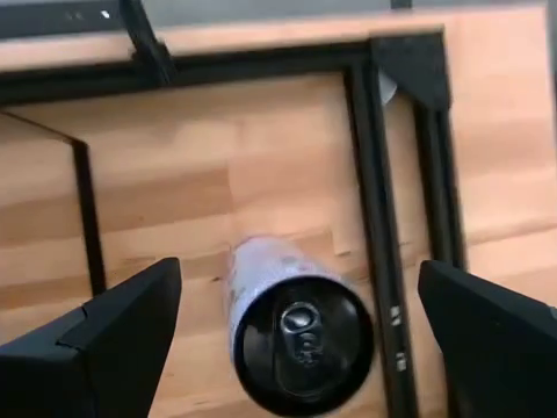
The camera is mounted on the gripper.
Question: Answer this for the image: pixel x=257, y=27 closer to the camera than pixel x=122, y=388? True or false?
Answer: false

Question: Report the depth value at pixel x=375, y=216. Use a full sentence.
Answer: The distance between the lens and pixel x=375, y=216 is 293 mm.

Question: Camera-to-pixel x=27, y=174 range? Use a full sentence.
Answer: Pixel x=27, y=174 sits 265 mm from the camera.

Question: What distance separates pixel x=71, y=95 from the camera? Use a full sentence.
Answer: Looking through the camera, pixel x=71, y=95 is about 258 mm away.

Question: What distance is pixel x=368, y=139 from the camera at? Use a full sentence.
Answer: Pixel x=368, y=139 lies at roughly 290 mm from the camera.

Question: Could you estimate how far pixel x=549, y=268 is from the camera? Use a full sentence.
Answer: The picture puts pixel x=549, y=268 at a depth of 337 mm.

